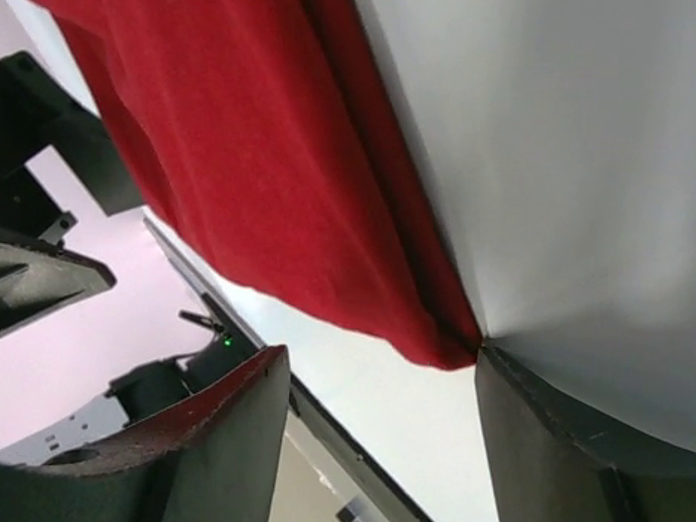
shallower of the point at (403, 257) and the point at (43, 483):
the point at (43, 483)
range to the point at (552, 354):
12.8 cm
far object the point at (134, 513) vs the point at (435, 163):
the point at (435, 163)
